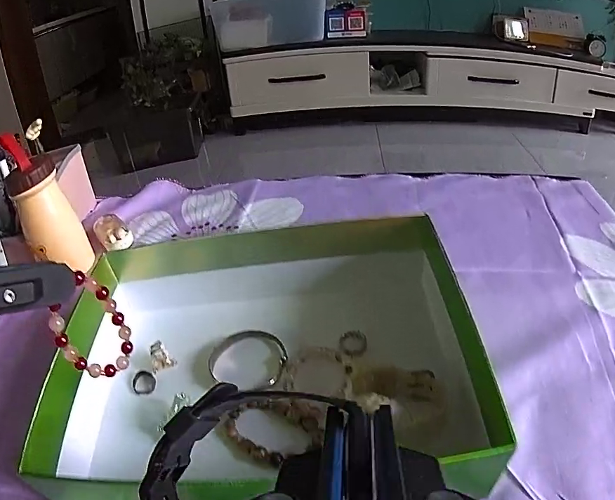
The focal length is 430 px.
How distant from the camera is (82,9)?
297.0 cm

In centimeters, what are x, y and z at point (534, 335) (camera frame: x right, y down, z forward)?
(18.3, 6.6, 31.0)

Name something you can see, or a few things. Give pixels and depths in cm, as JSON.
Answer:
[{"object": "stiffer watch", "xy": [179, 457], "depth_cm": 11.6}, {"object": "box", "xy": [474, 347], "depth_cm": 23.4}]

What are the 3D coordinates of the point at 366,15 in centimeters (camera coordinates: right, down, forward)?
(22.1, -102.2, 165.9)

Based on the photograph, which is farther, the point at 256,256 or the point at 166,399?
the point at 256,256

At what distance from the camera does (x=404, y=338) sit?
0.324 m

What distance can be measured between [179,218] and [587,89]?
193.5 centimetres

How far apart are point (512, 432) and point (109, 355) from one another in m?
0.306

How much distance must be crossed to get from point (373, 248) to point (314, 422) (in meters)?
0.149

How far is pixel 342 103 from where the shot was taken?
5.892 feet

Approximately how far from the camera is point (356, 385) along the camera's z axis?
268 mm

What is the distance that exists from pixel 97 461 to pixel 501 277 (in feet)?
1.235

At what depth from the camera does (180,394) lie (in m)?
0.305

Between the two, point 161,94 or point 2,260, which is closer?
point 2,260

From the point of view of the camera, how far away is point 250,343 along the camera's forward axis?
340mm

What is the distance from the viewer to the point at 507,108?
172.5 cm

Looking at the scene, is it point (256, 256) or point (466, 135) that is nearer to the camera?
point (256, 256)

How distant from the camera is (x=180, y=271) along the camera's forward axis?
35.8 centimetres
